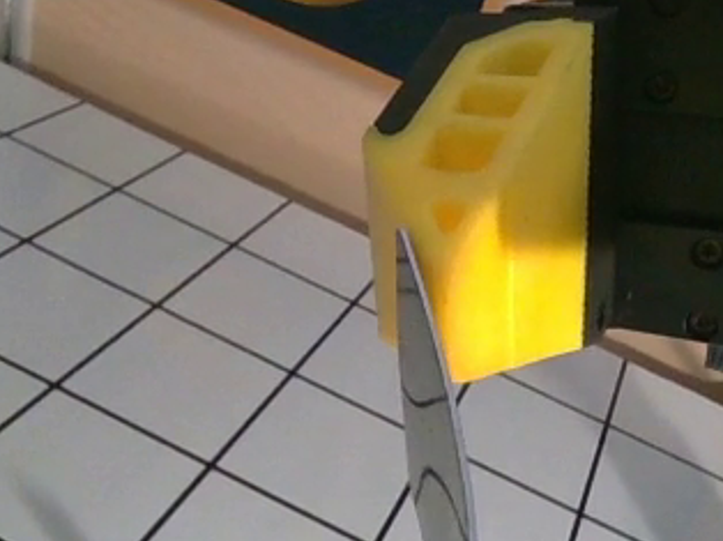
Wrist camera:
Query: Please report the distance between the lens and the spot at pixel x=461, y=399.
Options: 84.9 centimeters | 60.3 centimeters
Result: 60.3 centimeters
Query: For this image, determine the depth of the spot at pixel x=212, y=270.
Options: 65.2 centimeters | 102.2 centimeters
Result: 65.2 centimeters
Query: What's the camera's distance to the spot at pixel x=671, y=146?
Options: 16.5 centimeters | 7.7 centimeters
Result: 16.5 centimeters
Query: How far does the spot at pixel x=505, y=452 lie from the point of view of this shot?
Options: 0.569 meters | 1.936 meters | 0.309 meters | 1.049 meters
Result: 0.569 meters
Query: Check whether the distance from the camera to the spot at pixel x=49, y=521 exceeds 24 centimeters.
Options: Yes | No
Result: Yes
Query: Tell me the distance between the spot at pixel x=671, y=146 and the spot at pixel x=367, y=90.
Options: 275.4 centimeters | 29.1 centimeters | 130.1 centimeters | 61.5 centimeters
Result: 61.5 centimeters
